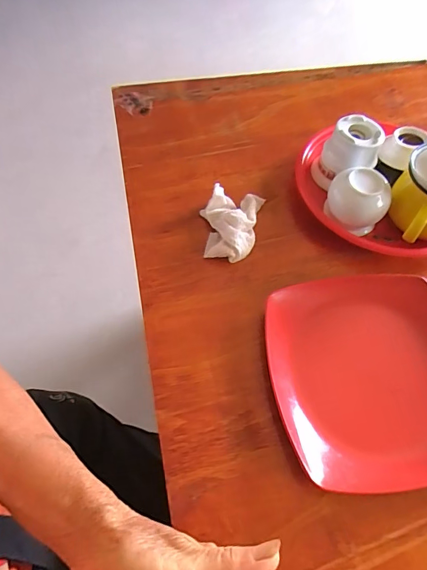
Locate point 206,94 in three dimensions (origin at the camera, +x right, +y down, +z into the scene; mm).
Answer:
(-11, -318, 647)

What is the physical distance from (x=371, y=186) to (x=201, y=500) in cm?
37.5

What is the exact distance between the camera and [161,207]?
522 millimetres

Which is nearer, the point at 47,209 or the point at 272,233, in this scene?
the point at 272,233

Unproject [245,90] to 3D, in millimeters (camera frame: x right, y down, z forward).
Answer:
(54, -329, 655)

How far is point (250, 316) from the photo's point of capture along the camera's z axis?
0.44m

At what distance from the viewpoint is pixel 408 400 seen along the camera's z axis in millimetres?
397

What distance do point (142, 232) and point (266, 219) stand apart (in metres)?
0.16

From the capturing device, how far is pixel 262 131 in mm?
608

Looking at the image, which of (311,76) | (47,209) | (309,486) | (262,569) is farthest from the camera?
(47,209)

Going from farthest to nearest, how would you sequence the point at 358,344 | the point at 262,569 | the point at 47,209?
the point at 47,209 → the point at 358,344 → the point at 262,569

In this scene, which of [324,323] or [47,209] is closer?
[324,323]

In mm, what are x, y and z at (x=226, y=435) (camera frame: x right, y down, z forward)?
(13, 139, 383)

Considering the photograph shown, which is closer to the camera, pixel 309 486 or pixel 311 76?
pixel 309 486

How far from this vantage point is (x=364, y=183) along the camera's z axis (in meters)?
0.47

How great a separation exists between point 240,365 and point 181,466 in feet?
0.35

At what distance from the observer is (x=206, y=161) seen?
569mm

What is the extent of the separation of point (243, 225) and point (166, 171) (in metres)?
0.16

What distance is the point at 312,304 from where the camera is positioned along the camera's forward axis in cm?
43.3

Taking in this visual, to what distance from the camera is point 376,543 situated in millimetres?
342

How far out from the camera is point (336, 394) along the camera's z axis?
399 millimetres

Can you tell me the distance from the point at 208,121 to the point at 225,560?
55.5cm

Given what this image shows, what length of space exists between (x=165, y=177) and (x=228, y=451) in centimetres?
35.5
